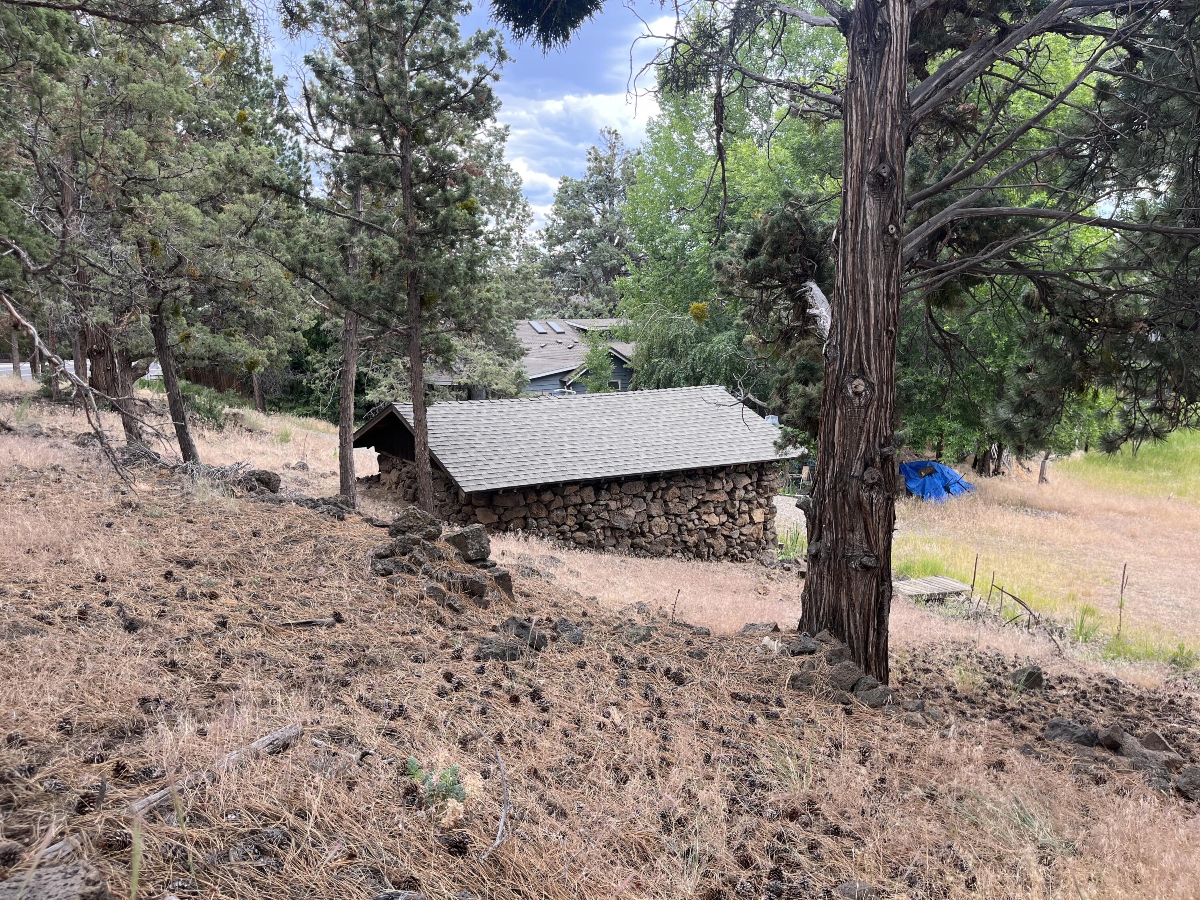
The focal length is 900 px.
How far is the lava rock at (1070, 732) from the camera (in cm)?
620.0
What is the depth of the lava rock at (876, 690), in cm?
630.0
